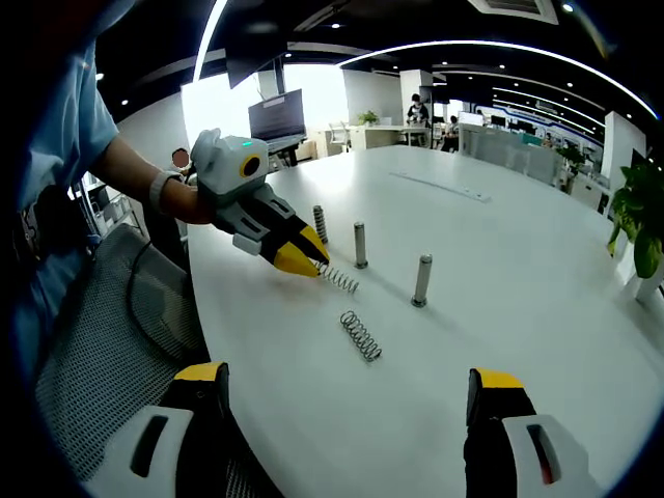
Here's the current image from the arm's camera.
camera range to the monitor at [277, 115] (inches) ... 33
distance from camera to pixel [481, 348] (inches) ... 6
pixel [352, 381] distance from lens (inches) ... 6
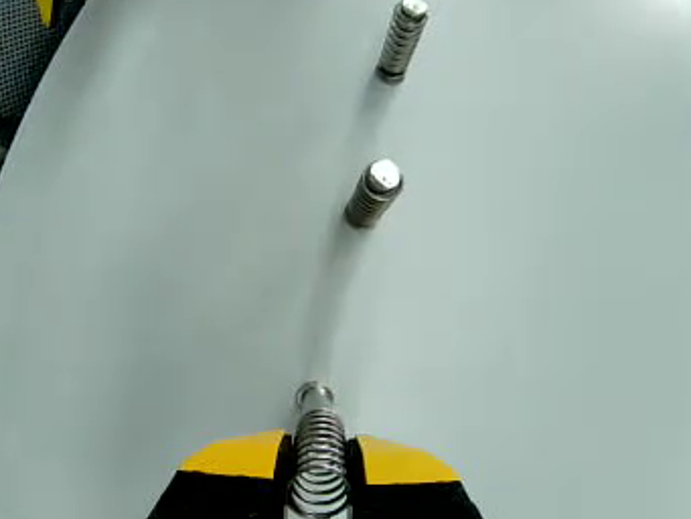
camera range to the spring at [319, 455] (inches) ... 4
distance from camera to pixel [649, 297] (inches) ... 9
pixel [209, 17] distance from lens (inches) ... 8
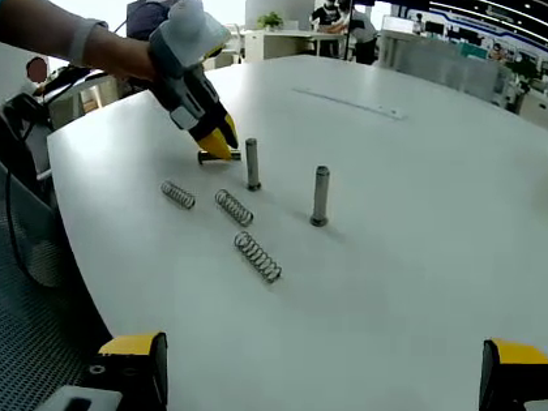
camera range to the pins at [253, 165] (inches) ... 12
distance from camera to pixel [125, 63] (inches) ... 10
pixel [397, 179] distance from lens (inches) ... 13
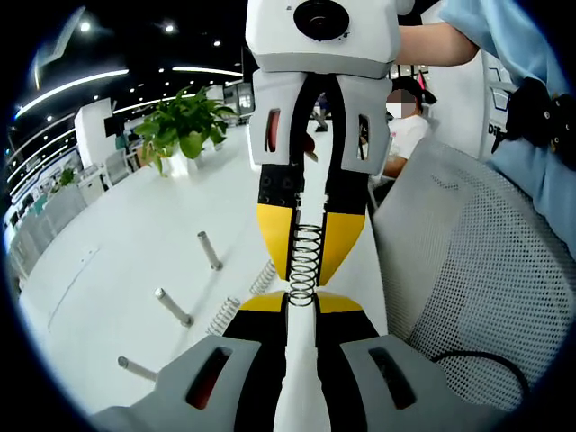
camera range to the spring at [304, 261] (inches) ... 4
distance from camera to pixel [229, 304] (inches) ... 7
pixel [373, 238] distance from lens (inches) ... 10
